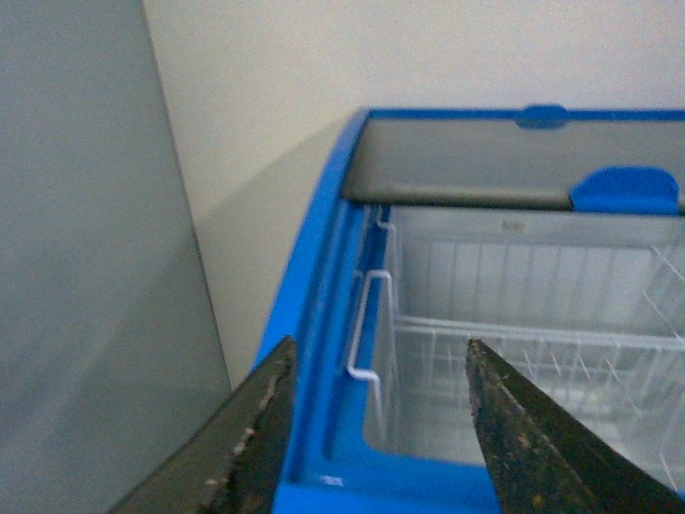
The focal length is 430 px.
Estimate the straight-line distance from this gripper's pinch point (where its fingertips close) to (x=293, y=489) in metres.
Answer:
0.136

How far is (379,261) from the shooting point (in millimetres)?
444

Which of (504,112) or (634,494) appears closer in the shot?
(634,494)

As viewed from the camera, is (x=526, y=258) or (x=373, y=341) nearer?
(x=373, y=341)

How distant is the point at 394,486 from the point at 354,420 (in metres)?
0.060

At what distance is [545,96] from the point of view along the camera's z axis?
24.50 inches

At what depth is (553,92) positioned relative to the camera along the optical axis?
24.33 inches

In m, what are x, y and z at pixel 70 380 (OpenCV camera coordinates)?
(-0.351, 0.151, 0.546)

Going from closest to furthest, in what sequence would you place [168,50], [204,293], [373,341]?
[373,341], [168,50], [204,293]

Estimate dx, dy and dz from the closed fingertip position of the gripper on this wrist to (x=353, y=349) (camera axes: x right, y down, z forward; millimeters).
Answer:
(0, 44, 224)

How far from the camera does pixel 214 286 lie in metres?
0.882

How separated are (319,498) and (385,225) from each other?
1.142 ft

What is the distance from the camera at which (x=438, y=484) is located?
0.708 feet

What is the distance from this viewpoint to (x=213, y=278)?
2.863ft

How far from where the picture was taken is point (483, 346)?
93 mm

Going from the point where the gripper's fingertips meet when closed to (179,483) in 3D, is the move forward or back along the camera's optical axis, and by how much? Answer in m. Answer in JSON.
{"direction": "back", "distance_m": 0.043}

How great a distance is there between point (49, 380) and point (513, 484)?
1.944 feet

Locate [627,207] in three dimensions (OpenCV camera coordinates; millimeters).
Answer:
(240, -47, 356)

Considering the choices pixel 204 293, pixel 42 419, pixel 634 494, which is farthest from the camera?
pixel 204 293

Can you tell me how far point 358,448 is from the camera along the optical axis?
0.822 feet

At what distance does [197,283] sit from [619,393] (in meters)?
0.745

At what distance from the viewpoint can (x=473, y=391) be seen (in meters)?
0.095

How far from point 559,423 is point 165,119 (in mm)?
761

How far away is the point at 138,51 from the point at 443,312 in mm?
641

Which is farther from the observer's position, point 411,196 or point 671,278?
point 671,278

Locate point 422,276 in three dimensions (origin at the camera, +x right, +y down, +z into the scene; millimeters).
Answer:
(135, 23, 724)

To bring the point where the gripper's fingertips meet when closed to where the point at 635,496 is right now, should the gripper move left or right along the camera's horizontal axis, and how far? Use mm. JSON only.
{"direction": "right", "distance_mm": 32}
